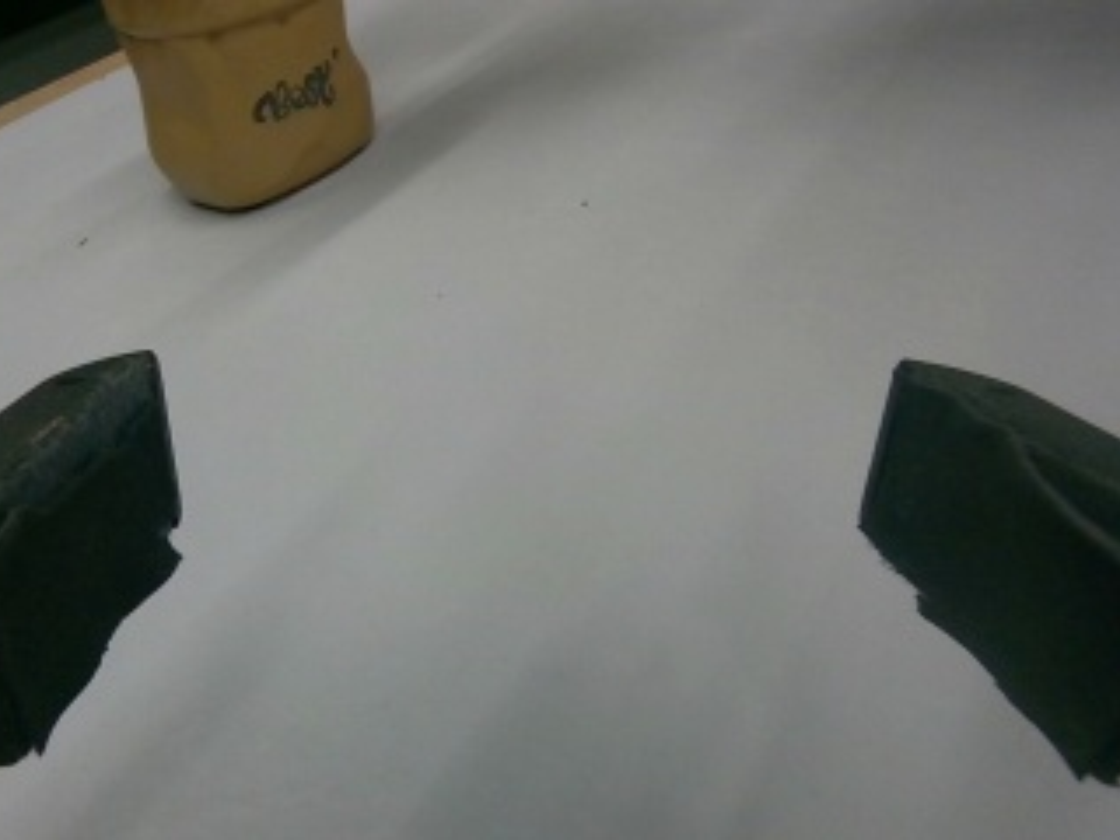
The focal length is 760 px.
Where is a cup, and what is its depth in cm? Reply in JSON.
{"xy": [239, 96], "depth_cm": 24.4}
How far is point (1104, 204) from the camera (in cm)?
20.5
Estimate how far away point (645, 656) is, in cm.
13.5
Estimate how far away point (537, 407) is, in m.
0.182
